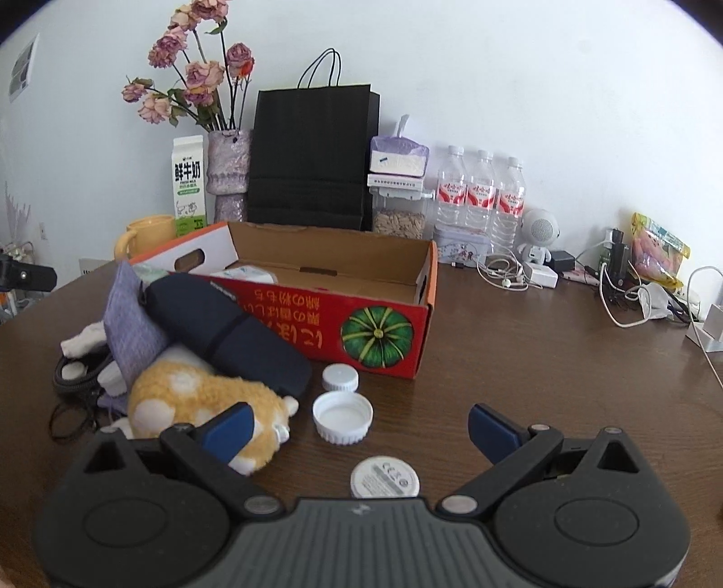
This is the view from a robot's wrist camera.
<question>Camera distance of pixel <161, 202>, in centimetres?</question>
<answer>Roughly 83.6 cm.</answer>
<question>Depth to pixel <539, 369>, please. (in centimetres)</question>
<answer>Roughly 31.4 cm.</answer>
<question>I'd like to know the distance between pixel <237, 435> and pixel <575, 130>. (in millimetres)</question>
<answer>Roughly 812 mm.</answer>
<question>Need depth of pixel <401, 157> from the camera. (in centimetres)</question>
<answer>Roughly 54.0 cm.</answer>
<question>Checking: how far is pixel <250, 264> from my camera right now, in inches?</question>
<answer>Roughly 20.3 in.</answer>
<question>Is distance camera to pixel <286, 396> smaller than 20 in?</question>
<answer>Yes.</answer>
